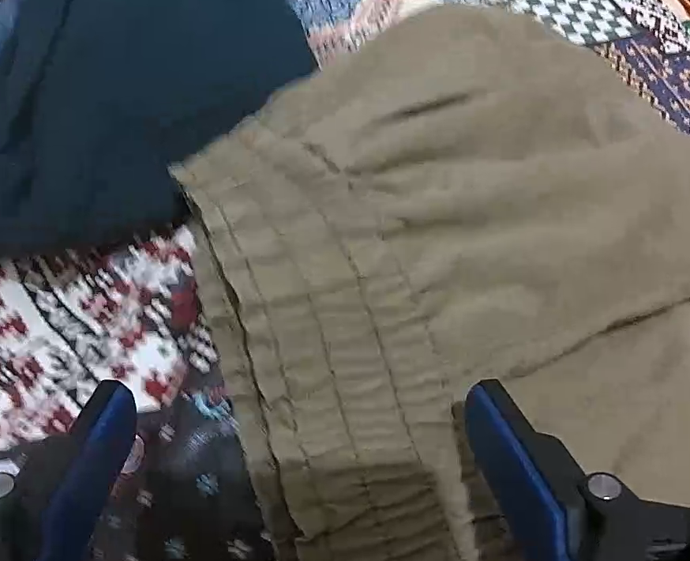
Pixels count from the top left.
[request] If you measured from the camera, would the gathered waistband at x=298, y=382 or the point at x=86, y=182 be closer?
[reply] the gathered waistband at x=298, y=382
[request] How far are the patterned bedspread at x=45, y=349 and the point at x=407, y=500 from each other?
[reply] 0.212 m
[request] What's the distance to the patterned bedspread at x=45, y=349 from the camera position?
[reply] 0.222 m
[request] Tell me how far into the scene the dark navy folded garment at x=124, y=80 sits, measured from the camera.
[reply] 0.249 m
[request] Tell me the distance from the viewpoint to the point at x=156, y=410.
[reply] 0.162 m
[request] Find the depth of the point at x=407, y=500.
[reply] 0.100 m
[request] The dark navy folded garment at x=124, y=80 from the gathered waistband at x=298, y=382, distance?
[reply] 0.227 m
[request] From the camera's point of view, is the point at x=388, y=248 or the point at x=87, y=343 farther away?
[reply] the point at x=87, y=343
